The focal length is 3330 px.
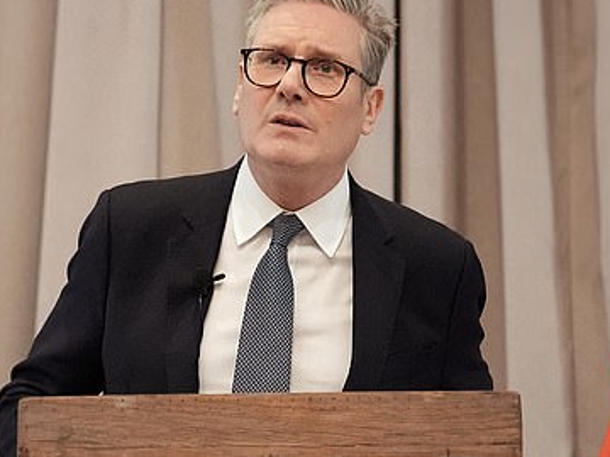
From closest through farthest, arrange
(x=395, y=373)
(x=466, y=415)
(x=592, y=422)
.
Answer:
(x=466, y=415) → (x=395, y=373) → (x=592, y=422)

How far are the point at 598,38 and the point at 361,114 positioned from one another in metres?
2.04

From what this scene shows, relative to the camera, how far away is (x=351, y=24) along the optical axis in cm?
549

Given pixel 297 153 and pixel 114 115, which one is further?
pixel 114 115

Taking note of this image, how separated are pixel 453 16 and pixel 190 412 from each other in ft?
13.3

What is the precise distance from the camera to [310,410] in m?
3.62

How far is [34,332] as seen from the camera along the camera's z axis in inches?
284

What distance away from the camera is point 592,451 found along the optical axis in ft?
23.7

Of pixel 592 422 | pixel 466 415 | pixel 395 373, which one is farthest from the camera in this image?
pixel 592 422

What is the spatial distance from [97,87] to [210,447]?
151 inches

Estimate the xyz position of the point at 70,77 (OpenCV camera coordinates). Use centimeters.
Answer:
(-52, -33, 732)

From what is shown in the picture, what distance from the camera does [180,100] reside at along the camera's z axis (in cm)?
736

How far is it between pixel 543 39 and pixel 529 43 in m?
0.07

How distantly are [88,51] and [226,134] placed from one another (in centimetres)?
35

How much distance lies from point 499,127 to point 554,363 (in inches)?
22.3

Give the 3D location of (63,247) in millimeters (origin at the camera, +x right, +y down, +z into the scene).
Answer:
(-521, 42, 7179)

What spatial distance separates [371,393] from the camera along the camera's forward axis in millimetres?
3634

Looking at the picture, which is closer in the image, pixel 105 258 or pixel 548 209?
pixel 105 258

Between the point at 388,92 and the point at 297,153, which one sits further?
the point at 388,92

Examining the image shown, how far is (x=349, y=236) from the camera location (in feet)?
17.8

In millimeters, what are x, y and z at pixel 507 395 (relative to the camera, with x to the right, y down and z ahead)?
(220, 182, 3623)

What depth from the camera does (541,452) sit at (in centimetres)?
716

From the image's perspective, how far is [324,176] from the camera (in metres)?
5.42
